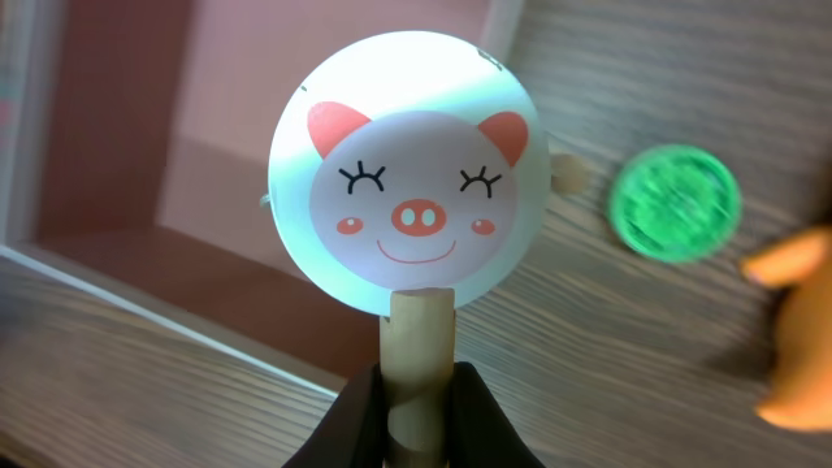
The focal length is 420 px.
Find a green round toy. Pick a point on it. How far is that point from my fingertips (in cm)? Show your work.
Where the fingertips would meet: pixel (411, 387), depth ≈ 9.5 cm
Green round toy: pixel (677, 200), depth ≈ 18.8 cm
Forward = object depth − fingertip depth = 18.8 − 9.5 = 9.3 cm
Right of the fingertips ≈ 12.0 cm
Down from the fingertips ≈ -4.9 cm
Distance = √(forward² + right² + down²) = √(9.3² + 12.0² + (-4.9)²) = 16.0 cm
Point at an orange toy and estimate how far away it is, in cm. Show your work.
Pixel: (796, 264)
Opposite edges: (787, 241), (787, 428)
Apparent size = 428 − 241 = 187 px
Real size ≈ 8.2 cm
Distance = focal length × real size / apparent size = 420 × 8.2 / 187 = 18.4 cm
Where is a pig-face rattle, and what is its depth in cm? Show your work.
Pixel: (408, 164)
Opposite edges: (270, 187), (546, 156)
Apparent size = √((546 − 270)² + (187 − 156)²) = 278 px
Real size ≈ 5.5 cm
Distance = focal length × real size / apparent size = 420 × 5.5 / 278 = 8.3 cm
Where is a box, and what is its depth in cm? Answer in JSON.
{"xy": [151, 82], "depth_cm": 23.2}
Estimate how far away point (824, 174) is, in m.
0.193
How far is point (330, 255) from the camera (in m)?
0.084
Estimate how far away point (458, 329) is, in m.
0.241
